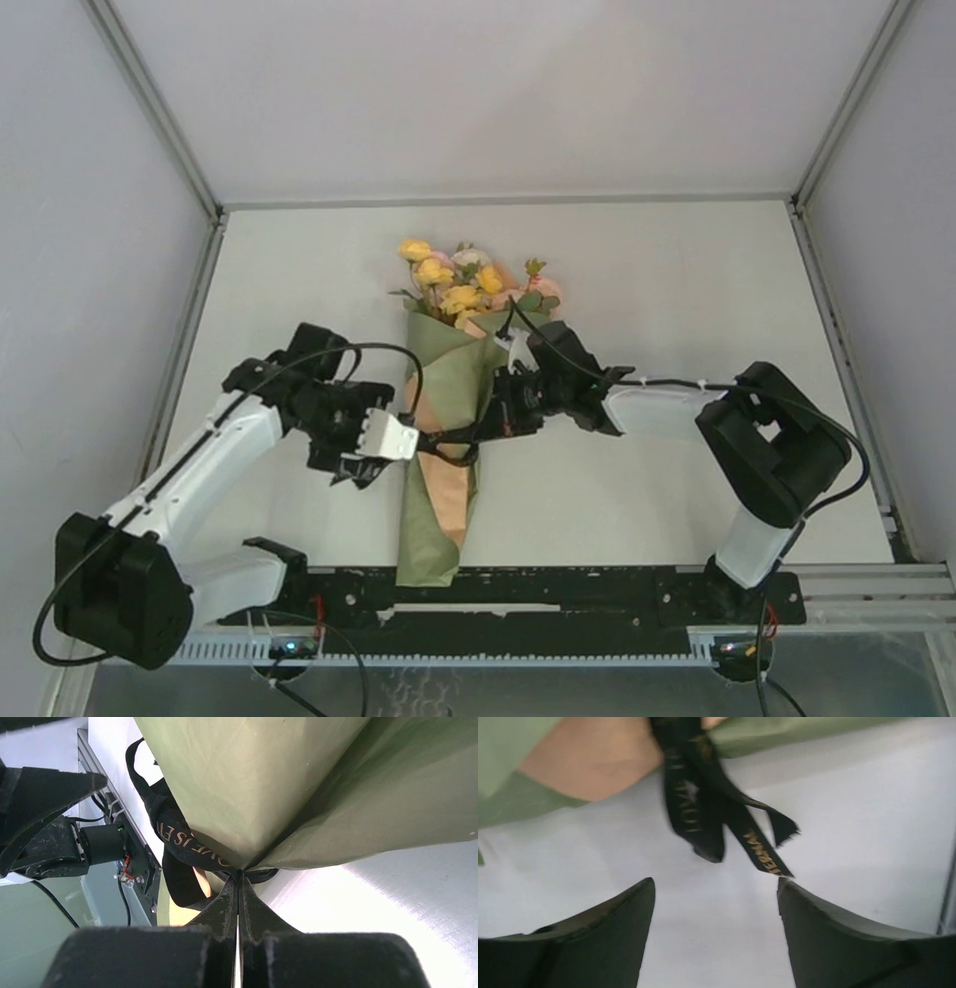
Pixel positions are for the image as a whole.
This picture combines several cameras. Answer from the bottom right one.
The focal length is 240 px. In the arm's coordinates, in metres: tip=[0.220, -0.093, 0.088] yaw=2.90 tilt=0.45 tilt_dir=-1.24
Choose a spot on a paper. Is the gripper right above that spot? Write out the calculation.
Paper: pixel (511, 740)
Going straight down, the gripper lands at: (738, 831)
Gap right in the image ≈ -0.098 m
Gap up in the image ≈ 0.080 m
Image right, in the arm's axes = (cos(yaw), sin(yaw)) = (cos(2.90), sin(2.90)) = (-0.971, 0.239)
Image up, in the arm's axes = (-sin(yaw), cos(yaw)) = (-0.239, -0.971)
Move = gap right · image right + gap up · image up = -0.098 · (-0.971, 0.239) + 0.080 · (-0.239, -0.971) = (0.076, -0.101) m
Goal = tip + move = (0.220, -0.093) + (0.076, -0.101) = (0.296, -0.194) m
Distance to move = √(0.076² + (-0.101)²) = 0.126 m
Lined up (within 0.02 m)? 0.126 ≥ 0.02, so no
